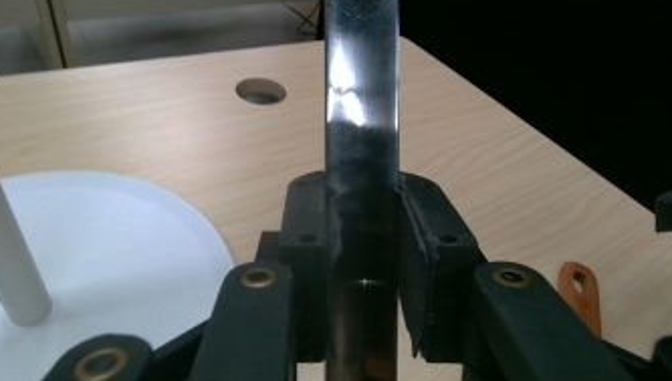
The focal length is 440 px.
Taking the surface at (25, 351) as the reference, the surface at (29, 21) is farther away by nine hundred sixty millimetres.
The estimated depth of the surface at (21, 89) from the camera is three hundred fifty-seven millimetres.
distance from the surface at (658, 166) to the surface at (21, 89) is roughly one thousand one hundred eighty-six millimetres
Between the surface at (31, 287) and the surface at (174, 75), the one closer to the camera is the surface at (31, 287).
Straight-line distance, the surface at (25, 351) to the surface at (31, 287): thirty-one millimetres.
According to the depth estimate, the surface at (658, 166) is one thousand four millimetres from the camera.
